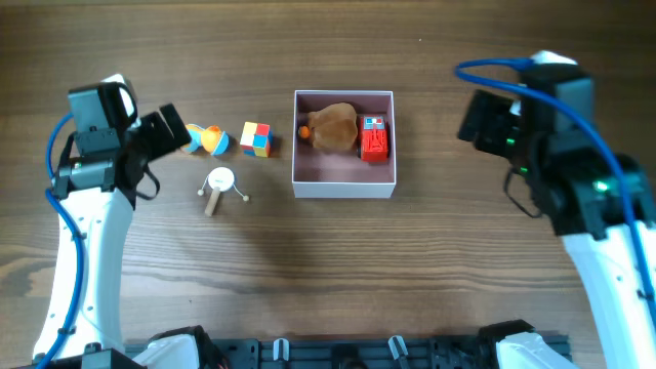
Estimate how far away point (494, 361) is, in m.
0.688
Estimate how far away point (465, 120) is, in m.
0.593
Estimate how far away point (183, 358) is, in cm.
63.9
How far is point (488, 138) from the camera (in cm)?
57.9
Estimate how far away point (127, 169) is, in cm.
52.8
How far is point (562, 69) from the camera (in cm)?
45.9
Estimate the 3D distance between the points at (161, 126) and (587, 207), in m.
0.554
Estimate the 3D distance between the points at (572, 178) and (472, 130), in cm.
20.8
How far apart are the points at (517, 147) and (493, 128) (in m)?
0.062
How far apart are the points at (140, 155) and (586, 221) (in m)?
0.521
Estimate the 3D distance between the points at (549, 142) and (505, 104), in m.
0.128
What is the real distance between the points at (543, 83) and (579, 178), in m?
0.099
